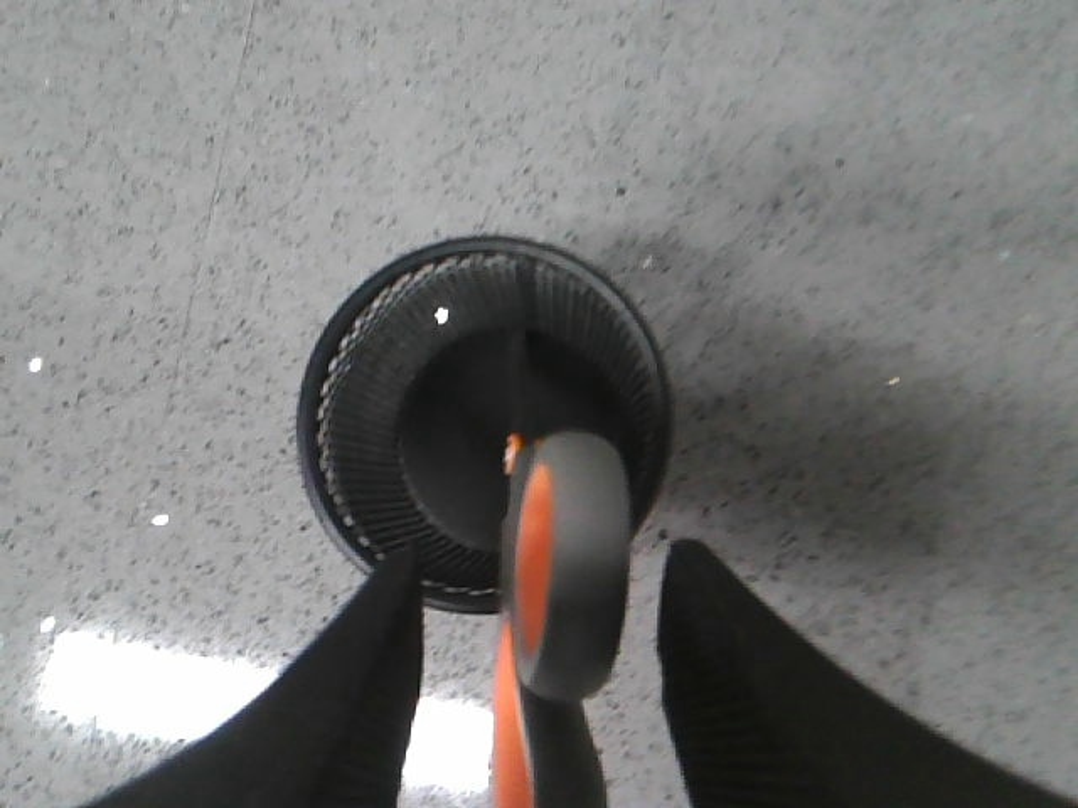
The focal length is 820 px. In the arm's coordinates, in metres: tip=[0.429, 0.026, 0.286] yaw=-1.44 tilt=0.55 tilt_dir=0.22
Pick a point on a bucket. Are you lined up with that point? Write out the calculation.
Bucket: at (362, 455)
Going straight down, the gripper lands at: (550, 610)
Gap right in the image: about -0.058 m
Gap up in the image: about 0.036 m
Image right, in the arm's axes = (cos(yaw), sin(yaw)) = (cos(-1.44), sin(-1.44)) = (0.130, -0.991)
Image up, in the arm's axes = (-sin(yaw), cos(yaw)) = (0.991, 0.130)
Move = gap right * image right + gap up * image up = -0.058 * (0.130, -0.991) + 0.036 * (0.991, 0.130) = (0.028, 0.062) m
New position = tip + move = (0.429, 0.026) + (0.028, 0.062) = (0.457, 0.088) m
Distance to move = sqrt(0.028^2 + 0.062^2) = 0.068 m
Lined up (within 0.02 m)? 0.068 >= 0.02, so no
